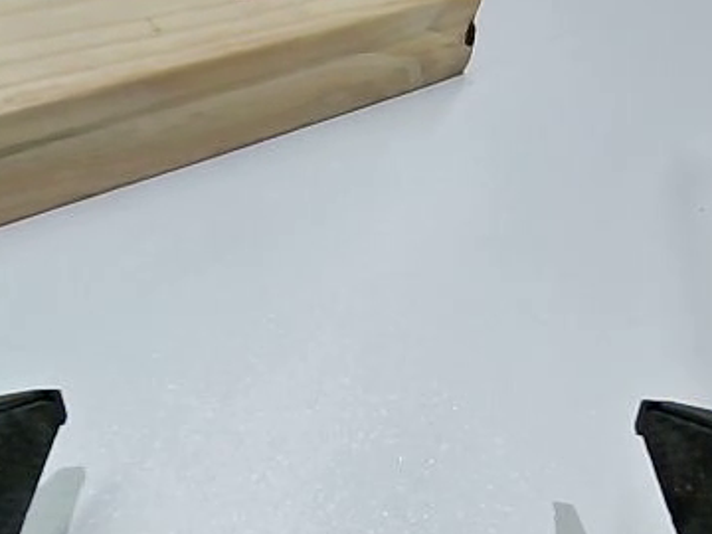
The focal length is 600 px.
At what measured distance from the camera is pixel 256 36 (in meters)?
0.18

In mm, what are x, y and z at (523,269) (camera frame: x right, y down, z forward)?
(45, 1, 163)

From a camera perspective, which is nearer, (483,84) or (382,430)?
(382,430)

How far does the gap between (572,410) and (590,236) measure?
6.1 cm

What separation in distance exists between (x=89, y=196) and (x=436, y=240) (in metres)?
0.09

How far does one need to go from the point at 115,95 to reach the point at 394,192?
76mm

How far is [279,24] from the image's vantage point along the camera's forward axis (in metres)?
0.18

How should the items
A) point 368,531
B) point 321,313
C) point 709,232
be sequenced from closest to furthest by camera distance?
point 368,531 → point 321,313 → point 709,232

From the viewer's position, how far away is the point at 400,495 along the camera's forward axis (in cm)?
11.6

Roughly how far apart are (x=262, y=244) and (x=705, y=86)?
181mm

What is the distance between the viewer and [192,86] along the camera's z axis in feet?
0.55

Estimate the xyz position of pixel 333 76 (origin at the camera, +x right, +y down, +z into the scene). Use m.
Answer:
(-0.007, -0.056, 0.193)

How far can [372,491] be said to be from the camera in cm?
11.5

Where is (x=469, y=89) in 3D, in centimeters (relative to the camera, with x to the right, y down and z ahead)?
(3.9, -5.9, 21.9)

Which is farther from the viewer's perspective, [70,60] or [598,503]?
[70,60]

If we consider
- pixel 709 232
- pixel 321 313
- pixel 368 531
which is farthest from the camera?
pixel 709 232

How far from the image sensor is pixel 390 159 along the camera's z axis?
19.0 cm

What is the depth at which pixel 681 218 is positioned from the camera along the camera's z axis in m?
0.19

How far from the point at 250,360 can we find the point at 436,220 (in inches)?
2.75

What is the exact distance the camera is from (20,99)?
14.6cm

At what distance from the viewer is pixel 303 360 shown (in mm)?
134

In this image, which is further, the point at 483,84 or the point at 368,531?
the point at 483,84

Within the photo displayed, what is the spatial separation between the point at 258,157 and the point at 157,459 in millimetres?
98
